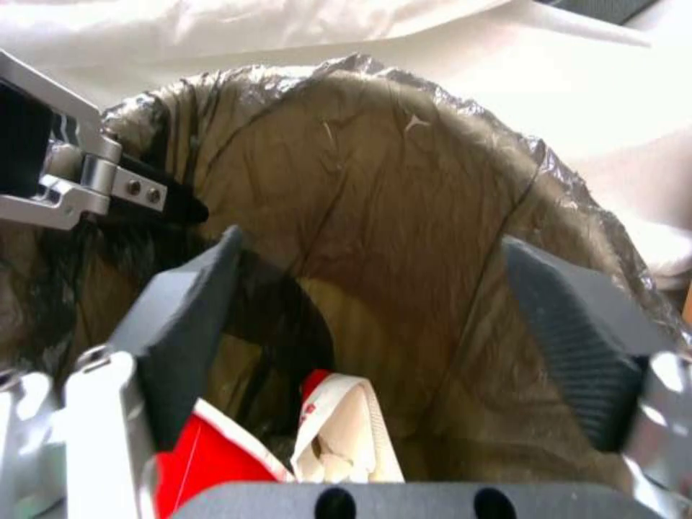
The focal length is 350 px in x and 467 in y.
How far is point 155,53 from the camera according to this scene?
0.285 metres

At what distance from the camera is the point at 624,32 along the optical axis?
400mm

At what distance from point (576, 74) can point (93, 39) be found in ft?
1.547

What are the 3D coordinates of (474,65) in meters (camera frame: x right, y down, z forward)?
(0.131, -0.148, 0.353)

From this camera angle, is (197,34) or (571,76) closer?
(197,34)

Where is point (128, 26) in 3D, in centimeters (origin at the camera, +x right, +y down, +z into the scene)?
(-17.0, -13.6, 27.0)

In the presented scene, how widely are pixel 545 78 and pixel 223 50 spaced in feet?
1.092

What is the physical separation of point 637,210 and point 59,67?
60.0 centimetres

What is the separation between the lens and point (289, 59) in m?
0.316

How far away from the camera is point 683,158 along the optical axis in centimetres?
40.9

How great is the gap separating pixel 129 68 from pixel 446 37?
0.285 m

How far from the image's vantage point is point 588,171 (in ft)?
1.294

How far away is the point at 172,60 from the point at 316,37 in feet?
0.403

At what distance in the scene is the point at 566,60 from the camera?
385 millimetres

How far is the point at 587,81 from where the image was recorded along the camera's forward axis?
0.389 m

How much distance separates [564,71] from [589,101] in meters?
0.040

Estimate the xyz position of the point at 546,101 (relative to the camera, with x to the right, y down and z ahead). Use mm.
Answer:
(219, -129, 378)

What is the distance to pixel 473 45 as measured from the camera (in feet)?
1.144

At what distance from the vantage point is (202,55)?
0.971 ft
